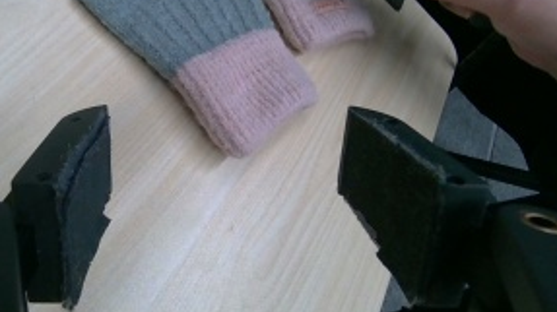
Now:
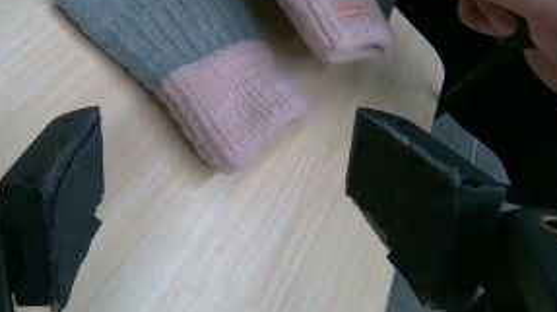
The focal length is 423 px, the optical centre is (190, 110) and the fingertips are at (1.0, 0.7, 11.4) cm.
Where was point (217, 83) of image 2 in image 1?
[229, 72]
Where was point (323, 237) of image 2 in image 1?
[329, 218]
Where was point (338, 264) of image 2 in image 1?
[343, 244]
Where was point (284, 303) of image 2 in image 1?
[290, 279]
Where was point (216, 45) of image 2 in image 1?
[228, 35]
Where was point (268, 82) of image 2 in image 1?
[278, 70]
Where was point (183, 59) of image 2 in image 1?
[197, 49]
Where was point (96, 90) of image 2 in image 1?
[114, 78]
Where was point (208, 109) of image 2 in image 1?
[220, 97]
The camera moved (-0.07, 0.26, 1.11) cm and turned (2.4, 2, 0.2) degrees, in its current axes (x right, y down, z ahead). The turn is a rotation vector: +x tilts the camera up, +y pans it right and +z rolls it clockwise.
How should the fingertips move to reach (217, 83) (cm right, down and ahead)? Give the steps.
Match in image 1: (229, 72)
Lens distortion: small
With the camera's turn undone = (229, 72) rotated by (-2.4, -2, -0.2) degrees = (214, 90)
Disparity in y = 90 - 83 = 7 px, too small to triangulate
Depth ≈ 20.0 cm
Right of the camera = (x - centre x) · depth / focal length = (217 - 190) · 20.0 / 423 = 1.3 cm
Down from the camera = (y - centre y) · depth / focal length = (83 - 110) · 20.0 / 423 = -1.3 cm
From the fingertips = (right, down, depth) - fingertips = (1.3, -1.3, 20.0) - (1.0, 0.7, 11.4) = (0.3, -2.0, 8.6) cm
Between the fingers? no
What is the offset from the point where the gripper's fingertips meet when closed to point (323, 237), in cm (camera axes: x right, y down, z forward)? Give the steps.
Match in image 1: (329, 218)
Lens distortion: small
With the camera's turn undone = (329, 218) rotated by (-2.4, -2, -0.2) degrees = (315, 235)
Disparity in x = 315 - 323 = -8 px, too small to triangulate
Depth ≈ 21.7 cm
Right of the camera = (x - centre x) · depth / focal length = (323 - 190) · 21.7 / 423 = 6.8 cm
Down from the camera = (y - centre y) · depth / focal length = (237 - 110) · 21.7 / 423 = 6.5 cm
From the fingertips = (right, down, depth) - fingertips = (6.8, 6.5, 21.7) - (1.0, 0.7, 11.4) = (5.8, 5.8, 10.3) cm
Between the fingers? no
